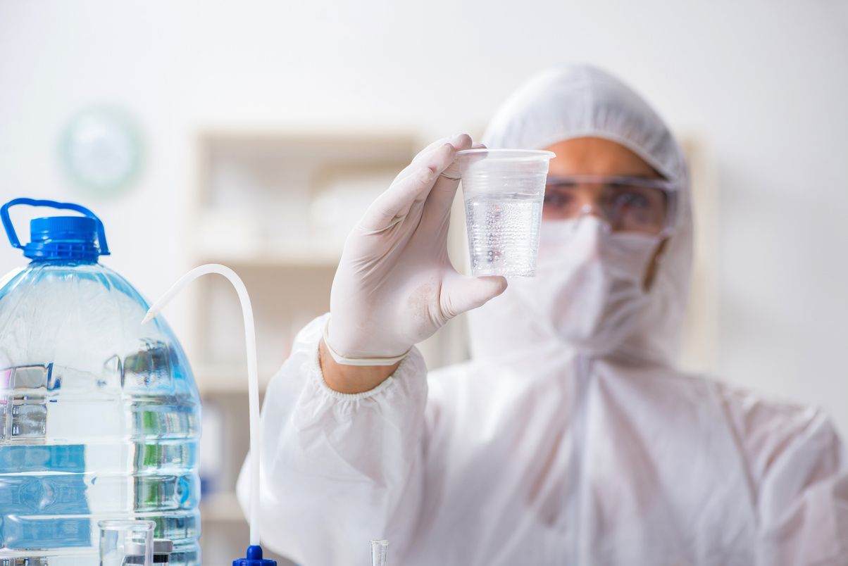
distance from camera to the clear plastic cup at pixel (503, 208)?
Options: 122.1 cm | 63.6 cm | 234.7 cm
63.6 cm

distance from camera to the white face mask?
Options: 308.8 cm | 174.0 cm | 98.1 cm | 55.3 cm
98.1 cm

distance from camera to the safety glasses?
Options: 253.3 cm | 99.3 cm | 158.6 cm
99.3 cm

distance from camera to the white plastic tube at pixel (251, 375)?
Options: 63.1 cm | 28.9 cm
63.1 cm

distance from camera to the protective suit hood?
Options: 51.6 cm | 101.9 cm
101.9 cm

distance from camera to the white latex glove?
Options: 26.6 cm | 42.4 cm | 107.6 cm | 67.5 cm
67.5 cm

Find the depth of the spot at (550, 417).
Options: 49.5 cm | 99.7 cm | 200.8 cm | 24.6 cm
99.7 cm

